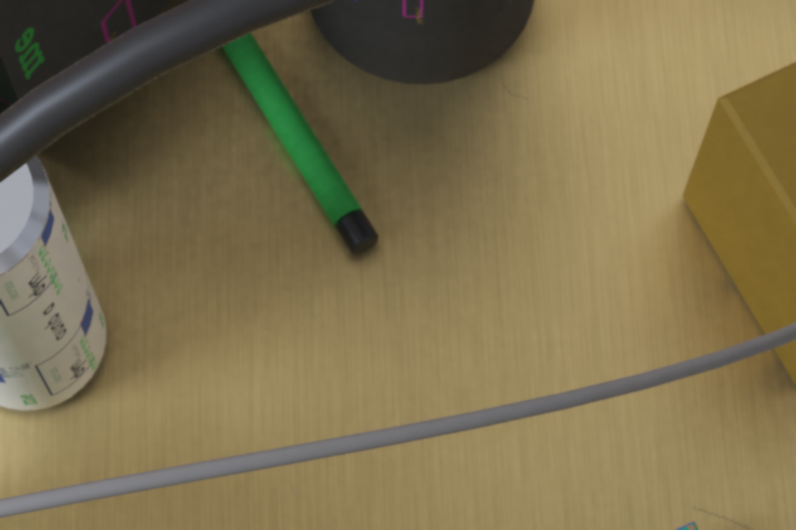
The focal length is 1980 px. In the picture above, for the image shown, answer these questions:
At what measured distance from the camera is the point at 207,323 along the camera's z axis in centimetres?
70.6

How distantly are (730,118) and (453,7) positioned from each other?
0.350 feet

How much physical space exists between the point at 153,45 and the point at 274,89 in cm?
35.5

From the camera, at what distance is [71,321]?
25.31 inches

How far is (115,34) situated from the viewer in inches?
28.51

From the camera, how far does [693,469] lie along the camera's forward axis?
0.69 metres

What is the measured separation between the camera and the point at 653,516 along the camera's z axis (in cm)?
68.2

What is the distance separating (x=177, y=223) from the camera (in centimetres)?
71.9

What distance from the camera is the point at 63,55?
0.69 m

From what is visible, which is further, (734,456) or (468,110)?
(468,110)

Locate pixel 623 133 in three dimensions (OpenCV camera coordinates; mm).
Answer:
(83, -49, 732)

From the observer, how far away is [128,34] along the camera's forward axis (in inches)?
14.70

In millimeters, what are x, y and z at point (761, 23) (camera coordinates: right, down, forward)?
(137, -91, 749)

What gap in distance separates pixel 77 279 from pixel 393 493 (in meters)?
0.14

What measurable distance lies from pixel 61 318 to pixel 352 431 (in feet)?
0.38

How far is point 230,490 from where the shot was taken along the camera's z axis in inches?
26.94

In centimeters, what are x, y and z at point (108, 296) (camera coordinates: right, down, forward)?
(-10.4, 1.1, 70.9)

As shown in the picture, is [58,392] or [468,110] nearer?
[58,392]

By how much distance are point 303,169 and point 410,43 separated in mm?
60

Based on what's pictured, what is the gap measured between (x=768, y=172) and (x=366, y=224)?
0.15m
